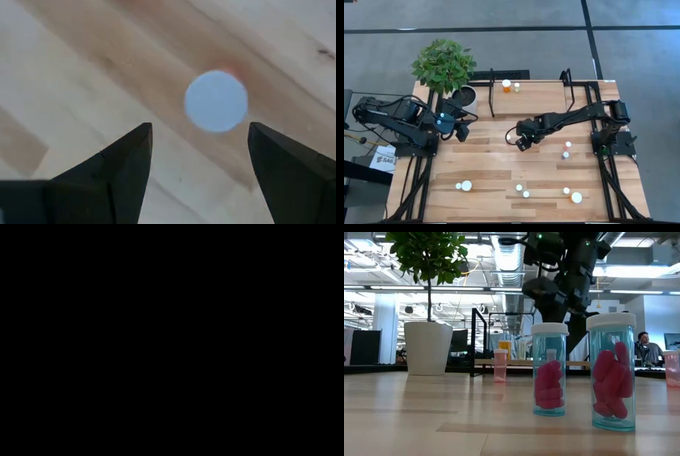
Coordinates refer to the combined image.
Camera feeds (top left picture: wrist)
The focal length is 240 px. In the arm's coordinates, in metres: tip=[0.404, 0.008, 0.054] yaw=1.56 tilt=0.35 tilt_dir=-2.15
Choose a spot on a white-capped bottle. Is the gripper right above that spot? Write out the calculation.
White-capped bottle: at (215, 101)
Going straight down, the gripper lands at: (203, 131)
Gap right in the picture ~ 0.006 m
Gap up in the picture ~ 0.014 m
Picture right, in the arm's axes = (cos(yaw), sin(yaw)) = (cos(1.56), sin(1.56)) = (0.011, 1.000)
Picture up, in the arm's axes = (-sin(yaw), cos(yaw)) = (-1.000, 0.011)
Move = gap right * picture right + gap up * picture up = 0.006 * (0.011, 1.000) + 0.014 * (-1.000, 0.011) = (-0.014, 0.006) m
Target = tip + move = (0.404, 0.008) + (-0.014, 0.006) = (0.390, 0.014) m
Distance to move = sqrt((-0.014)**2 + 0.006**2) = 0.015 m
Lined up (within 0.02 m)? 0.015 < 0.02, so yes
